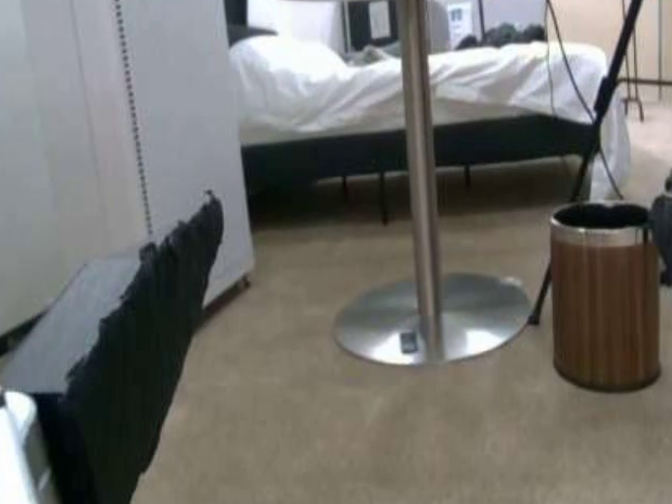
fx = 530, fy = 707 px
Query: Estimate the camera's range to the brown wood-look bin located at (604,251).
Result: Looks like 1031 mm.
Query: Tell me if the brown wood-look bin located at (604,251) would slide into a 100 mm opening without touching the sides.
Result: No.
